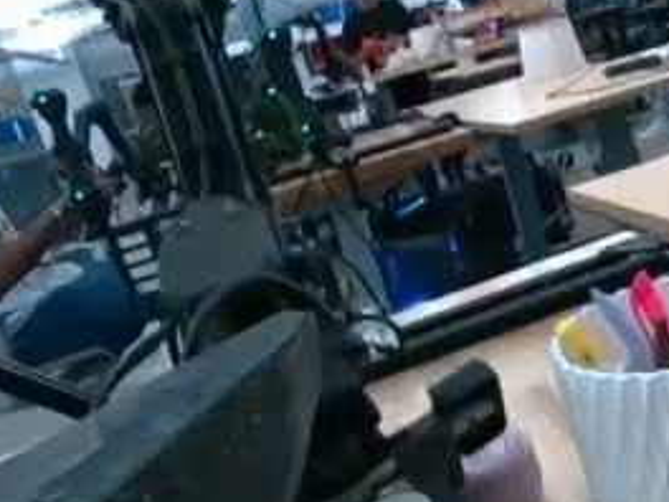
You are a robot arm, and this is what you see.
Now determine: the spot at pixel 62,465 or the spot at pixel 191,277, which is farther from the camera?
The spot at pixel 191,277, it's more distant.

Now determine: the spot at pixel 221,358 or the spot at pixel 191,155, which is farther from the camera?
The spot at pixel 191,155, it's more distant.

Now determine: the spot at pixel 525,34 or the spot at pixel 181,120, which is farther from the camera?
The spot at pixel 525,34, it's more distant.

how far apart the spot at pixel 221,358 and the spot at pixel 181,120
Report lengths in centimeters.
The distance is about 46.5 centimeters.

The spot at pixel 64,54 — depth? Report lengths in centimeters.
Maybe 454.2 centimeters.

